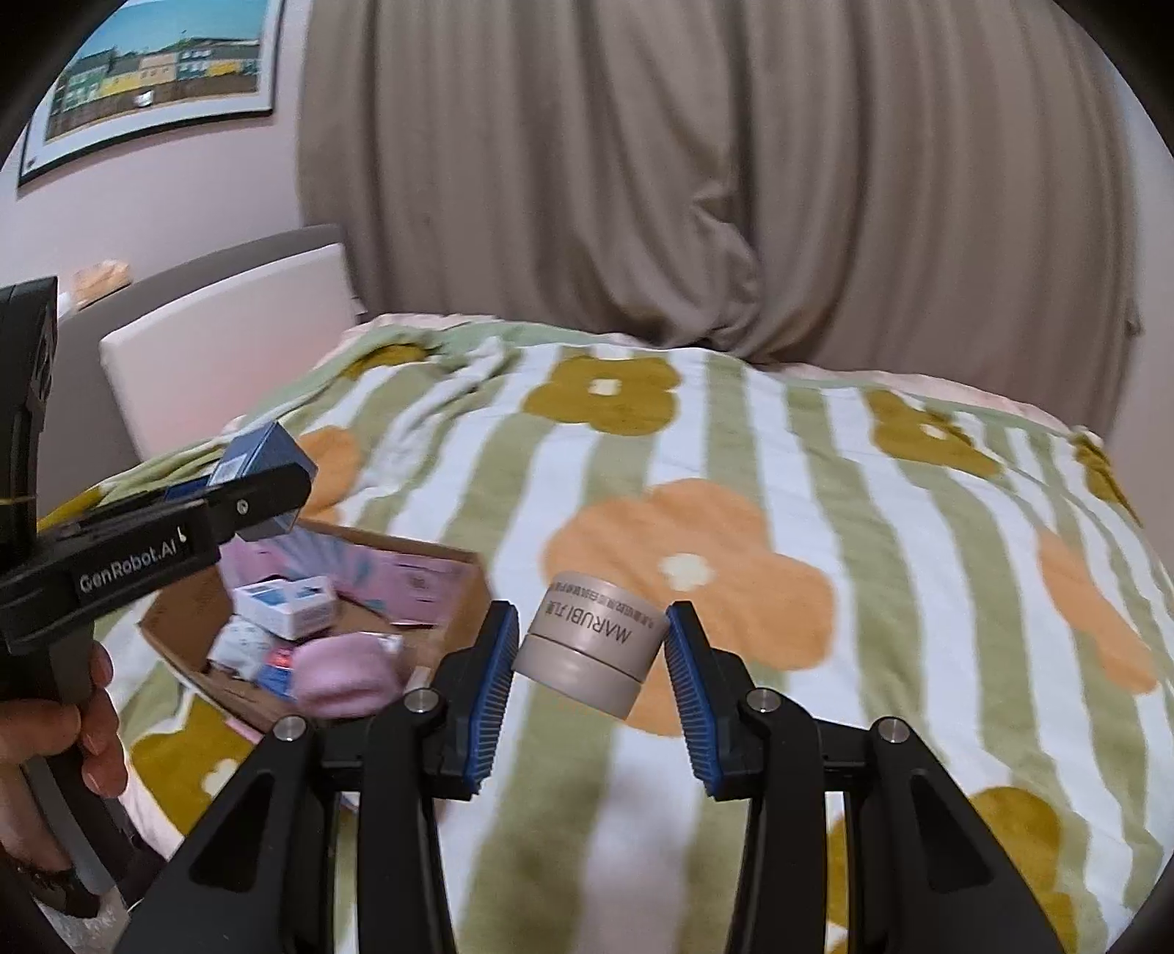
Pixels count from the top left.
- distance between the blue box near (261, 448) and the cardboard box near (456, 617) (millimetres): 150
- deeper of the beige round jar near (591, 643) and the blue box near (261, 448): blue box
- the beige round jar near (591, 643) - width (millimetres): 31
- measured distance the taupe curtain near (698, 184) to the white headboard near (221, 346) (millimetres): 982
- the cardboard box near (456, 617) vs the green striped flower blanket near (808, 514) farther: green striped flower blanket
